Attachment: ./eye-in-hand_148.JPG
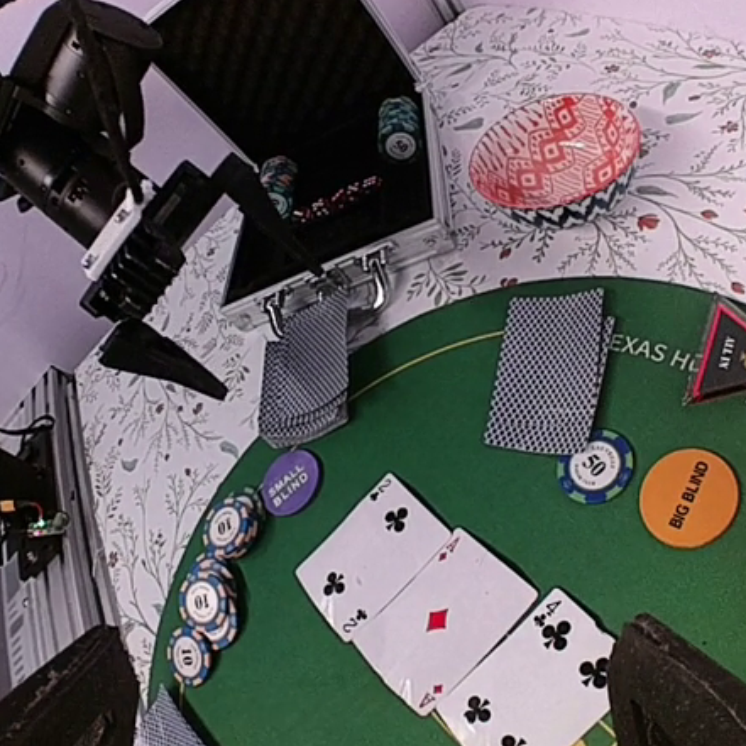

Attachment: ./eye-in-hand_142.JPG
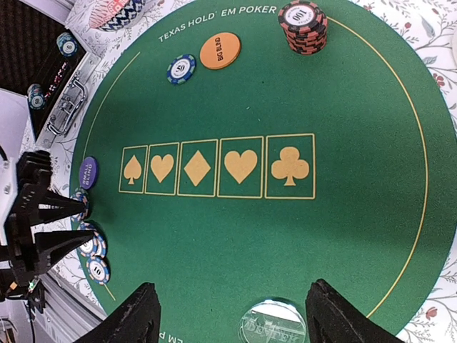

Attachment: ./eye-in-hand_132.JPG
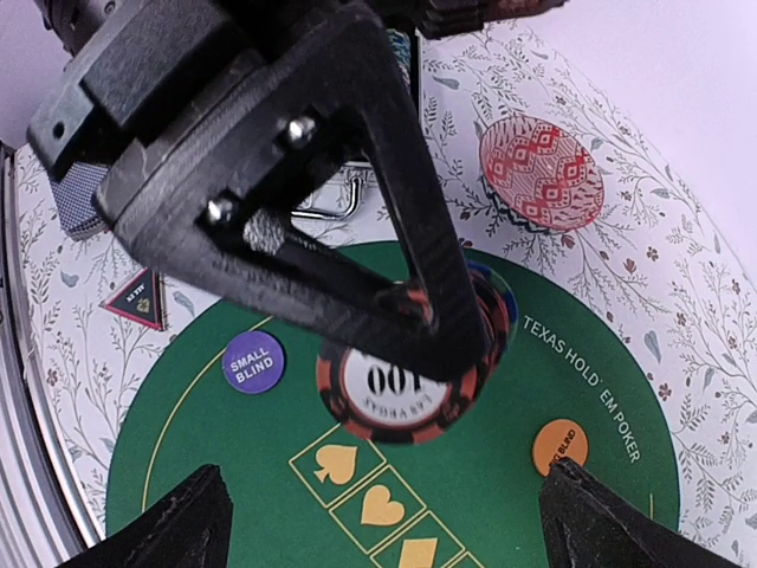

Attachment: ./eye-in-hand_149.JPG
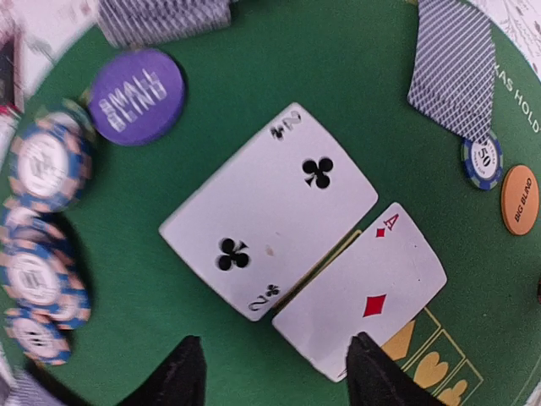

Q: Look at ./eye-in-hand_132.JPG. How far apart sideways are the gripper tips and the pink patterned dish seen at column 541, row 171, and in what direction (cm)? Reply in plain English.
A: The lateral move that lines the hand up with the pink patterned dish seen at column 541, row 171 is 15.3cm to the right.
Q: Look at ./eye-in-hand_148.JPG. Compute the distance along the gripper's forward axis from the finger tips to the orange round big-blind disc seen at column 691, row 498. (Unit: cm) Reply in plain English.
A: The approach-axis offset between the TCP and the orange round big-blind disc seen at column 691, row 498 is 12.4cm.
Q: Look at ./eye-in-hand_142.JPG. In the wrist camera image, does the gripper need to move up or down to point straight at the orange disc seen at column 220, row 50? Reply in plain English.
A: The gripper, to aim squarely at the orange disc seen at column 220, row 50, must move in the image up.
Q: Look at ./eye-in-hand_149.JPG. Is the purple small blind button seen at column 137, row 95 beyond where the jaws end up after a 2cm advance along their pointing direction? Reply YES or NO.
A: YES
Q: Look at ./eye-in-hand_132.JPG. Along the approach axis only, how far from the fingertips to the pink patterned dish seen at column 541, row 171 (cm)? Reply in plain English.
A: Moving straight along its axis, the tool tip reaches the level of the pink patterned dish seen at column 541, row 171 after 30.3cm.
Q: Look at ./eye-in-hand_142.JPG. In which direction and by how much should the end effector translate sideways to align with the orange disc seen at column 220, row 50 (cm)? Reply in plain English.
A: Taken left-right from the claw, the orange disc seen at column 220, row 50 is located 1.1cm to the left.
